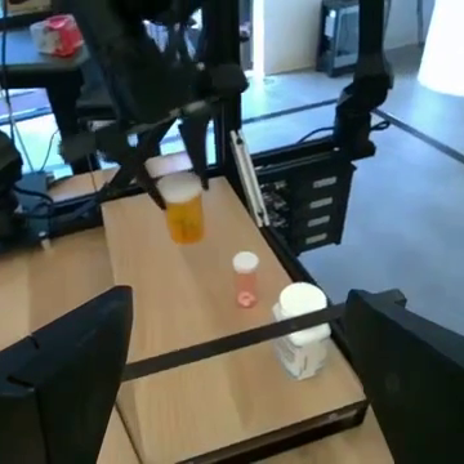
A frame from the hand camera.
the small white bottle side relative to gripper (left/right) ... Right
fingertip advance needed to reach the small white bottle ... 0.215 meters
required lateral move for the white cap at (x=245, y=259) ... Right
tool tip to the white cap at (x=245, y=259) along axis ... 0.296 meters
